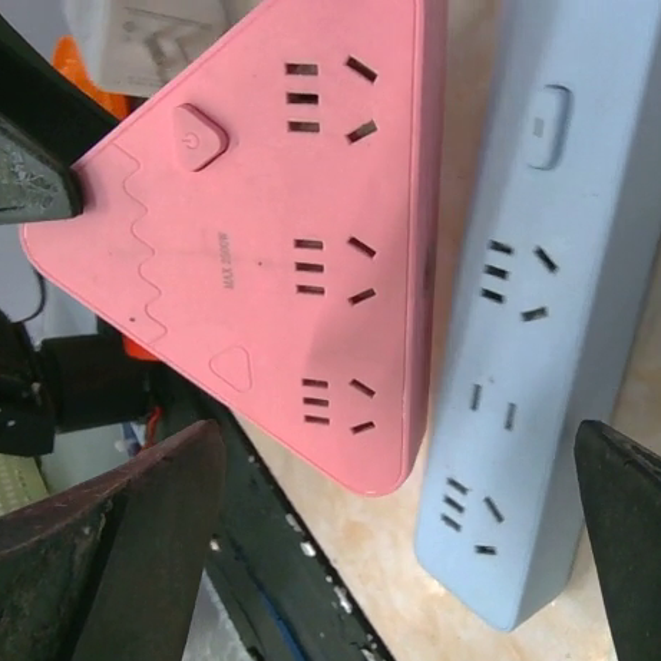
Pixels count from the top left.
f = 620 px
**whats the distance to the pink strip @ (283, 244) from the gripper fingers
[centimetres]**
Roughly 5.6 cm.

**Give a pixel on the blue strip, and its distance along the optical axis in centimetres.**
(539, 316), 15.0 cm

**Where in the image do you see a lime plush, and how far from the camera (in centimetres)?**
No lime plush in this image.

